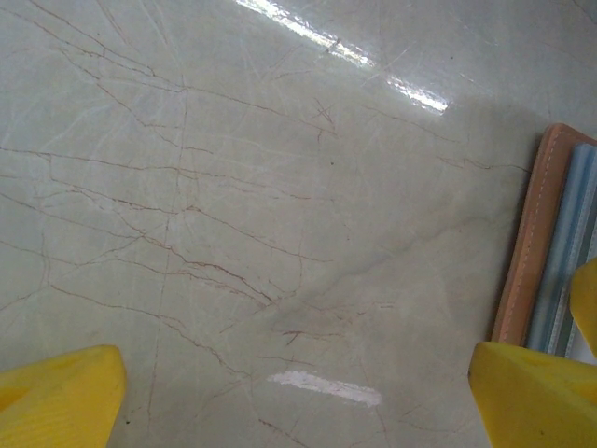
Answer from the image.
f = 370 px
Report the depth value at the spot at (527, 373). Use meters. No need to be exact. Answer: Approximately 0.07 m
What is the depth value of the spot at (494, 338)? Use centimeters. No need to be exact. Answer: Approximately 13 cm
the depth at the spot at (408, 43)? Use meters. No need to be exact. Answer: Approximately 0.12 m
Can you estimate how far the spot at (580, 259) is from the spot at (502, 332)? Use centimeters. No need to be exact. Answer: Approximately 4 cm
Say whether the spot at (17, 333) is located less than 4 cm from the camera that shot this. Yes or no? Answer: No
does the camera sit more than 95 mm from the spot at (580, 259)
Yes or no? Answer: Yes
